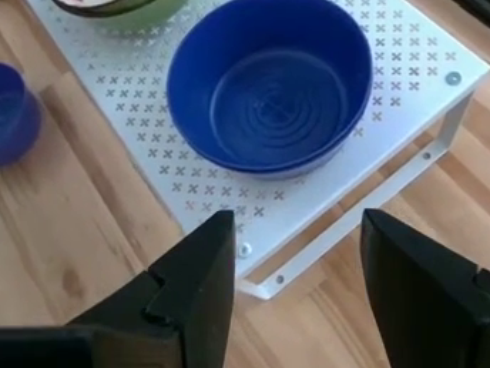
Input: Would the blue bowl at (268, 79) remain out ahead of the end effector after it moves 40cm forward?
Output: nope
